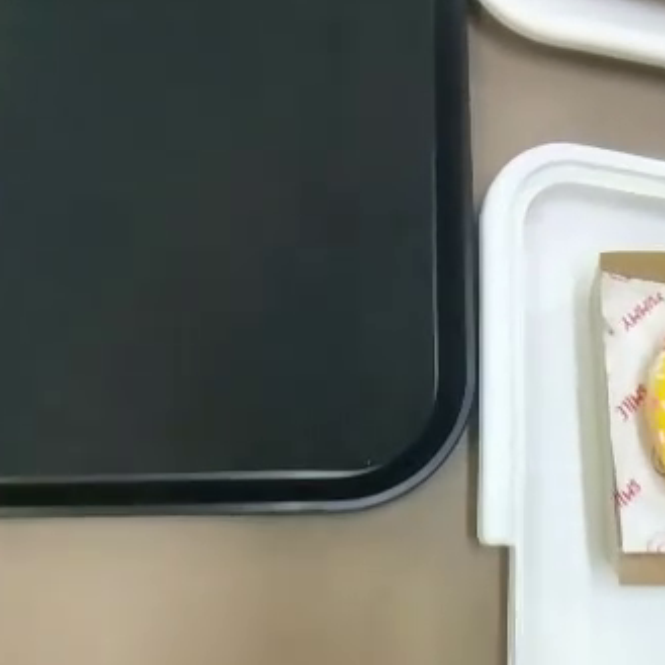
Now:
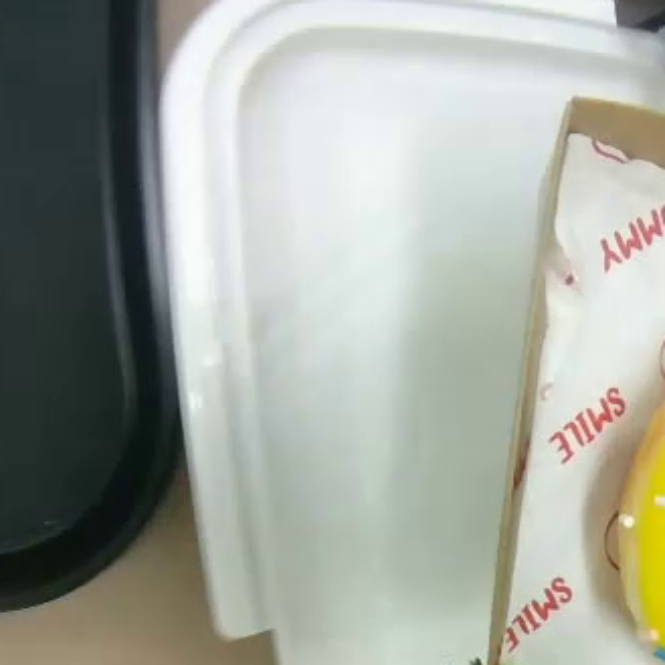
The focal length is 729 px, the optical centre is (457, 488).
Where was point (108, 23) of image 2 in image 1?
[433, 162]
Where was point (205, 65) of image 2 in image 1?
[506, 196]
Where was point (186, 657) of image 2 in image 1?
[444, 577]
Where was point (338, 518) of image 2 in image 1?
[562, 484]
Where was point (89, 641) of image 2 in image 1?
[378, 556]
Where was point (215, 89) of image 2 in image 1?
[511, 212]
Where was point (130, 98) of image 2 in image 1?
[450, 210]
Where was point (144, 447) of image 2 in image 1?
[444, 422]
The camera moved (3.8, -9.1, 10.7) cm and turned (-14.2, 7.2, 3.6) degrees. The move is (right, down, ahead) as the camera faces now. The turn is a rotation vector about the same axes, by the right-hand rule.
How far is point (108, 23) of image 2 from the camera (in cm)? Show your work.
In image 1: (433, 162)
Lens distortion: too large to triangulate
Depth by eye ≈ 15.7 cm
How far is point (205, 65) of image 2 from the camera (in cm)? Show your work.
In image 1: (506, 196)
Lens distortion: too large to triangulate
Depth by eye ≈ 15.0 cm
